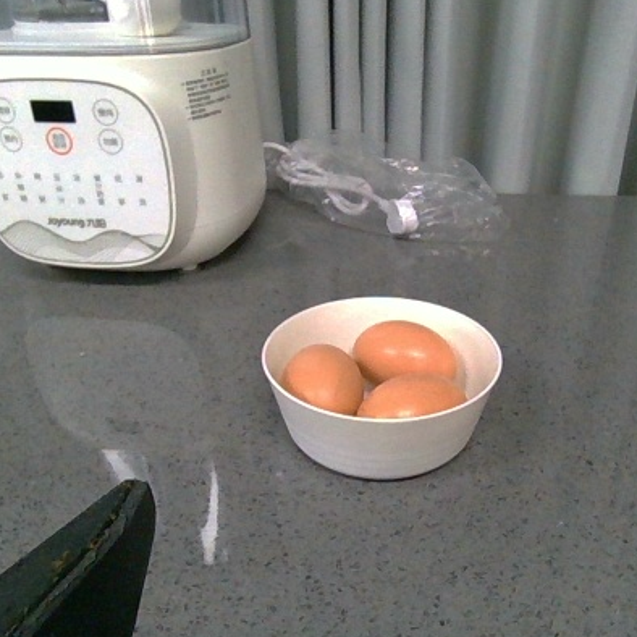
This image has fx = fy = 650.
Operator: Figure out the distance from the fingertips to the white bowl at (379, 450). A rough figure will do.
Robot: 19 centimetres
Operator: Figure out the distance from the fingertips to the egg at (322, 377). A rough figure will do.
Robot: 21 centimetres
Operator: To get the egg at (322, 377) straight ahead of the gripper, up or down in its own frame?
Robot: down
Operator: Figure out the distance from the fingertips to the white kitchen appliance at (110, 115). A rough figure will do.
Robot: 41 centimetres
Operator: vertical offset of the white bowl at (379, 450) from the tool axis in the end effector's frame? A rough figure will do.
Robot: down 11 centimetres
